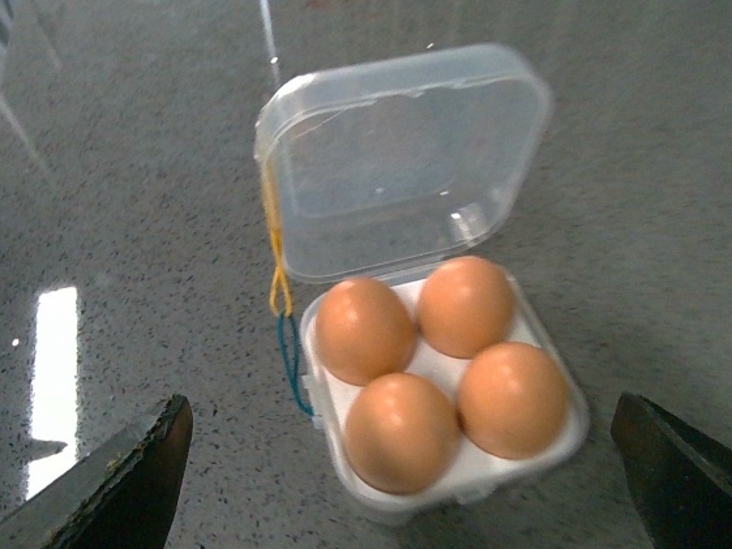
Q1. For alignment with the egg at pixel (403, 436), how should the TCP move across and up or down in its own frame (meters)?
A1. Right 0.010 m, down 0.062 m.

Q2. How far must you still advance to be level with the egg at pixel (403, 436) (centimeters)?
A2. 5.4 cm.

